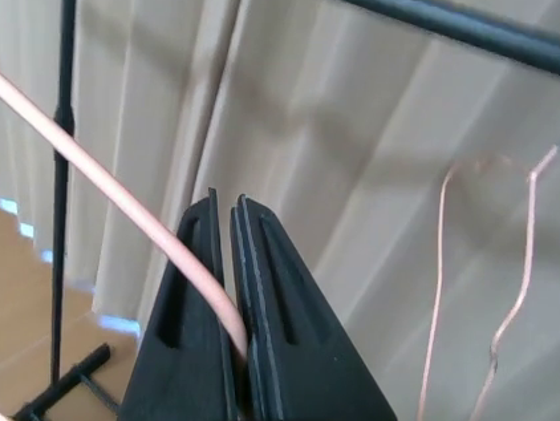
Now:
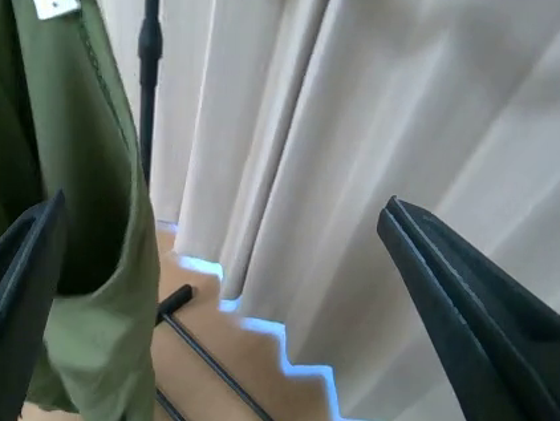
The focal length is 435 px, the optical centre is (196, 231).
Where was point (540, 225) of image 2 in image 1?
[394, 277]
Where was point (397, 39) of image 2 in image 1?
[274, 127]
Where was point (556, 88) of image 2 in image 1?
[390, 170]
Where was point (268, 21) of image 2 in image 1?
[171, 107]
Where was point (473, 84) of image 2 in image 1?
[330, 166]
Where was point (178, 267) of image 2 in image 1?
[97, 326]
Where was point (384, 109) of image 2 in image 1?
[269, 182]
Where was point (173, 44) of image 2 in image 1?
[89, 119]
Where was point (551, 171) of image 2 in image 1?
[396, 234]
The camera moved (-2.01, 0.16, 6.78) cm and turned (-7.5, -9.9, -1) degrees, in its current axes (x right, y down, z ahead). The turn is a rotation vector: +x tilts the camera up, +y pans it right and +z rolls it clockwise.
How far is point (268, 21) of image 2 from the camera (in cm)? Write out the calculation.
Same point in image 1: (171, 107)
Lens distortion: small
Corrected for the turn = (171, 107) rotated by (7.5, 9.9, 1) degrees = (250, 42)
Parallax in y = 42 - 21 = 21 px
Pixels from centre = 42 - 231 = -189 px
Depth = (focal length × move down - pixels from centre × move ahead) / parallax = (435 × 0.16 - (-189) × 6.78) / 21 = (69.6 - (-1281.42)) / 21 = 1351.02 / 21 = 64.3 cm
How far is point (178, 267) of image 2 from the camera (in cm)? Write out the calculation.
Same point in image 1: (97, 326)
Lens distortion: small
Corrected for the turn = (97, 326) rotated by (7.5, 9.9, 1) degrees = (174, 265)
Parallax in x = 174 - 178 = -4 px, too small to triangulate
Depth by eye ≈ 127.9 cm
